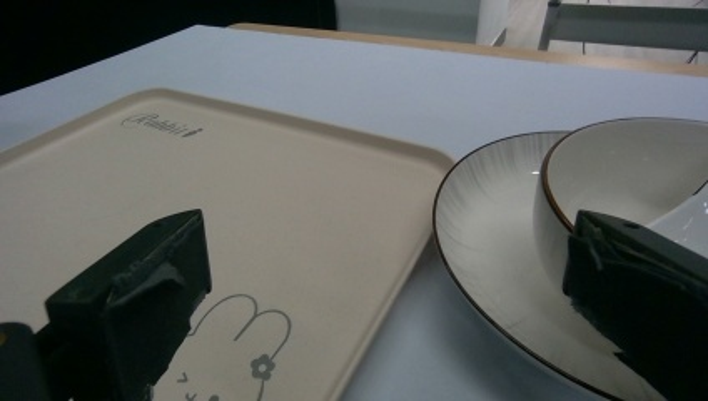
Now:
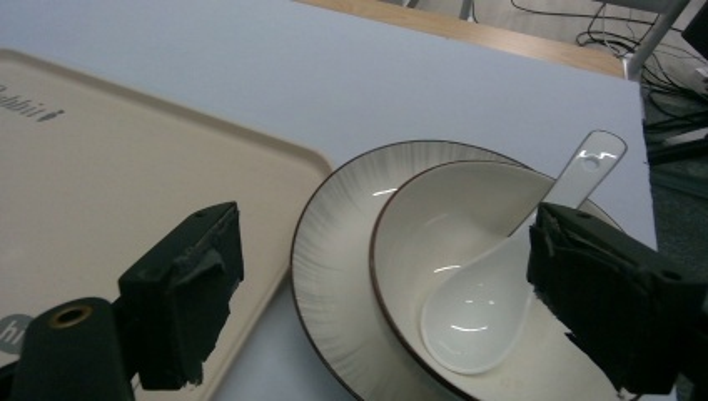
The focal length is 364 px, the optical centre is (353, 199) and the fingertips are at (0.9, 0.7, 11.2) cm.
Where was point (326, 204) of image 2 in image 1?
[459, 188]
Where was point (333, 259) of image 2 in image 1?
[469, 240]
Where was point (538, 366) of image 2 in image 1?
out of view
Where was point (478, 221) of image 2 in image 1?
[639, 195]
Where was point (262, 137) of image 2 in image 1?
[380, 141]
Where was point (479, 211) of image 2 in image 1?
[640, 184]
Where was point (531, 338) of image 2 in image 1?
out of view
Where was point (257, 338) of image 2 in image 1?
[398, 315]
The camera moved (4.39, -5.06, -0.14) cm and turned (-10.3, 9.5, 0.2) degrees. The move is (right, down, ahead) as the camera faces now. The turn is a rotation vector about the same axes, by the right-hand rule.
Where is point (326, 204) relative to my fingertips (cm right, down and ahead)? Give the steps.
Same point in image 1: (459, 188)
Lens distortion: small
With the camera's turn undone = (459, 188) rotated by (10.3, -9.5, -0.2) degrees = (397, 123)
Shift in y = 123 - 204 = -81 px
Pixels from centre = 123 - 199 = -76 px
Depth = (focal length · move down - pixels from centre · move ahead) / shift = (364 · (-5.06) - (-76) · (-0.14)) / (-81) = (-1841.84 - 10.64) / (-81) = -1852.48 / (-81) = 22.9 cm
Right of the camera = (x - centre x) · depth / focal length = (326 - 353) · 22.9 / 364 = -1.7 cm
Down from the camera = (y - centre y) · depth / focal length = (204 - 199) · 22.9 / 364 = 0.3 cm
From the fingertips = (right, down, depth) - fingertips = (-1.7, 0.3, 22.9) - (0.9, 0.7, 11.2) = (-2.6, -0.4, 11.7) cm
Between the fingers? no
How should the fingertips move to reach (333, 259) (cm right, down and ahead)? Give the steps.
Same point in image 1: (469, 240)
Lens distortion: small
With the camera's turn undone = (469, 240) rotated by (10.3, -9.5, -0.2) degrees = (405, 174)
Shift in y = 174 - 259 = -85 px
Pixels from centre = 174 - 199 = -25 px
Depth = (focal length · move down - pixels from centre · move ahead) / shift = (364 · (-5.06) - (-25) · (-0.14)) / (-85) = (-1841.84 - 3.5) / (-85) = -1845.34 / (-85) = 21.7 cm
Right of the camera = (x - centre x) · depth / focal length = (333 - 353) · 21.7 / 364 = -1.2 cm
Down from the camera = (y - centre y) · depth / focal length = (259 - 199) · 21.7 / 364 = 3.6 cm
From the fingertips = (right, down, depth) - fingertips = (-1.2, 3.6, 21.7) - (0.9, 0.7, 11.2) = (-2.1, 2.9, 10.5) cm
Between the fingers? no
